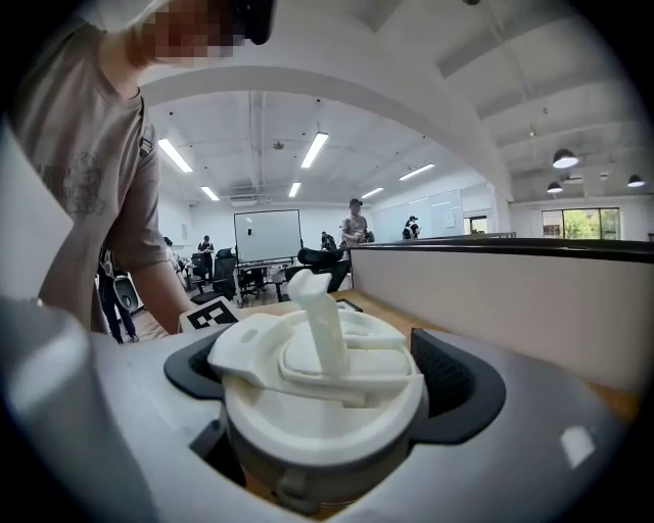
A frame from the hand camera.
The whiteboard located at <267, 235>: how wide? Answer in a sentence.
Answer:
My estimate is 119 centimetres.
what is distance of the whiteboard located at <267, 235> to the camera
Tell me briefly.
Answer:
Roughly 273 centimetres.
